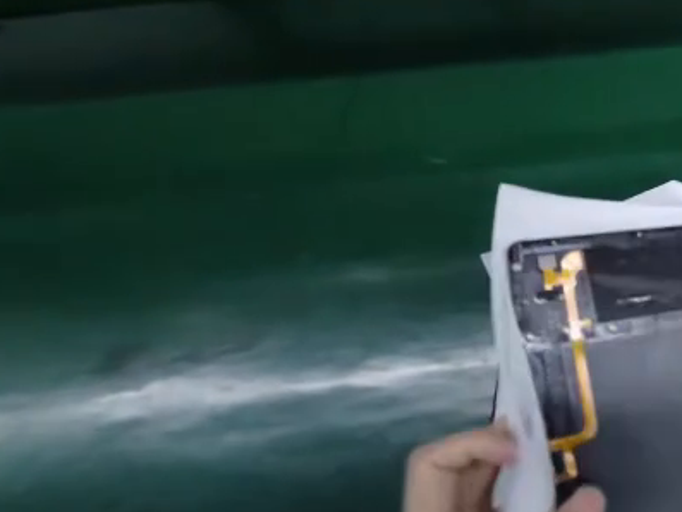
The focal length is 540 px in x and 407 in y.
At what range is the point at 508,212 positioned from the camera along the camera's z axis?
0.295 metres

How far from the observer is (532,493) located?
24.3 centimetres

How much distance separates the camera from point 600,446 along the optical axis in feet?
0.827

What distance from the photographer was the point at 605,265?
0.276 meters

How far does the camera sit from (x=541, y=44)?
0.447m

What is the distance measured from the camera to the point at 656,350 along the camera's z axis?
0.842ft

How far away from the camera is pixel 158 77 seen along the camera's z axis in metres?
0.613

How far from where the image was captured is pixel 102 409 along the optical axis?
491 millimetres

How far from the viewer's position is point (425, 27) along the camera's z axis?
20.61 inches
